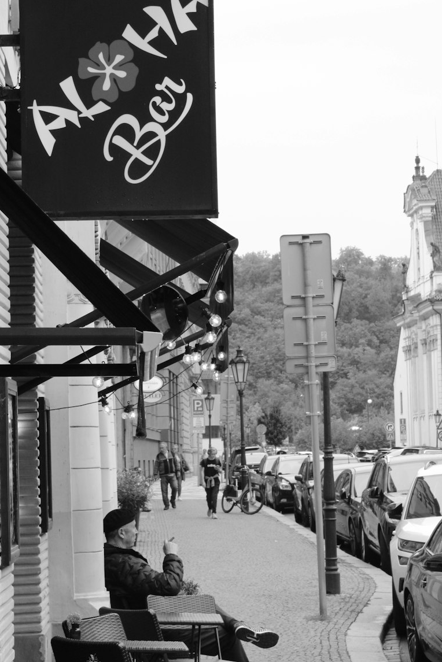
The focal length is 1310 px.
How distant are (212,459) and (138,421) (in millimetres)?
28455

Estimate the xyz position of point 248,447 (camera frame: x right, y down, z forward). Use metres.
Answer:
(1.49, 6.33, 70.72)

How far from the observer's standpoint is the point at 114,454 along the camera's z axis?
17.1 metres

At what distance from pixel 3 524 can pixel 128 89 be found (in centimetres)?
245

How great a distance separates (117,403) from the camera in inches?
1420

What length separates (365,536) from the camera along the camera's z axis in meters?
21.1

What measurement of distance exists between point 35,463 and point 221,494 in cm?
4211

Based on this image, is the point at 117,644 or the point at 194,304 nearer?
the point at 117,644

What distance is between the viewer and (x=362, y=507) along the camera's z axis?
69.1 ft

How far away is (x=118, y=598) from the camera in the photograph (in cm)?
907

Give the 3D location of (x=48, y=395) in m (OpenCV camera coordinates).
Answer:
(-1.56, 0.59, 11.85)

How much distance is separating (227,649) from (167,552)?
895 mm

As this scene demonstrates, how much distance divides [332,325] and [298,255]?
0.85m

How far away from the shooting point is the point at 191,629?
8464mm

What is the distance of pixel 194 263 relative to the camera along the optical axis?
11213mm

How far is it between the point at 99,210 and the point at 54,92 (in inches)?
27.8

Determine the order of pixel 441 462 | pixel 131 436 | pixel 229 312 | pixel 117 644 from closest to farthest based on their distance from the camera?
pixel 117 644 → pixel 229 312 → pixel 441 462 → pixel 131 436

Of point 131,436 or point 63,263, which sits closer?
point 63,263

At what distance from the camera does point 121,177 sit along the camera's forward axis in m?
6.61

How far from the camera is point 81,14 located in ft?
22.4

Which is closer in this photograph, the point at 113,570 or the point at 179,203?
the point at 179,203

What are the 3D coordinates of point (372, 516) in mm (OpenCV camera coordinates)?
(2358, 2874, 20247)

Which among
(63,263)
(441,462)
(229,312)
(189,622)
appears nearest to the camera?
(63,263)
